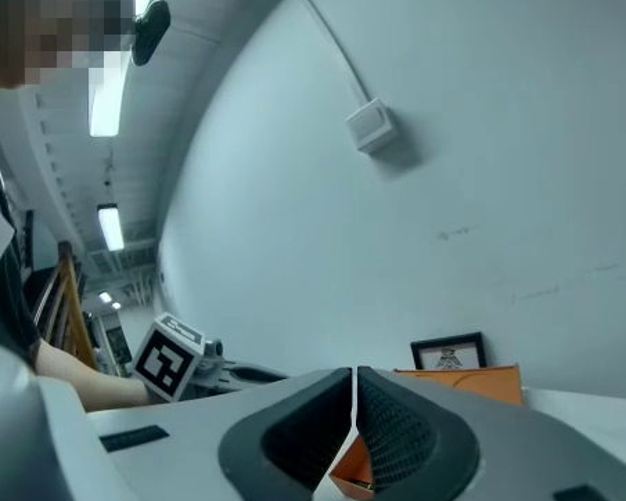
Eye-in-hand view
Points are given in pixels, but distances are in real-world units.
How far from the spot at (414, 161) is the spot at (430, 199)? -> 86mm
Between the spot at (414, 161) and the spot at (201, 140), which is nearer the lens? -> the spot at (414, 161)
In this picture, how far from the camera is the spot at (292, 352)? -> 775mm
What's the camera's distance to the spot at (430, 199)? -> 361mm
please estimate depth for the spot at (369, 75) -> 408mm
